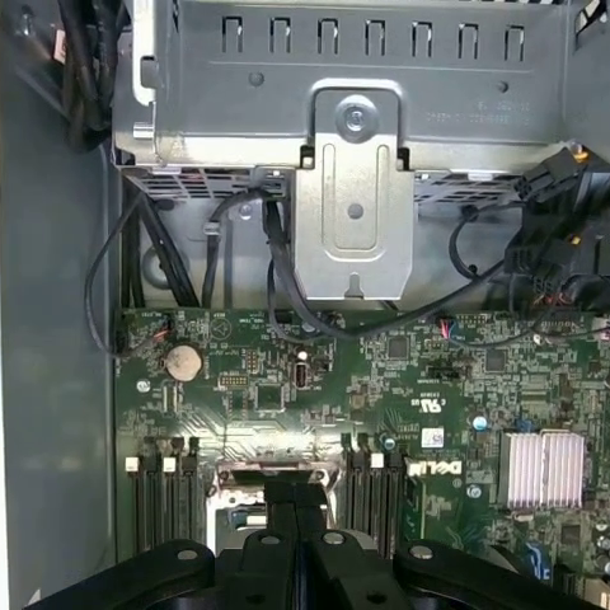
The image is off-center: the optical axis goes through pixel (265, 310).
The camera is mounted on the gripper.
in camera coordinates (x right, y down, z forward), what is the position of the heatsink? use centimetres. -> [16.1, 8.9, 29.1]
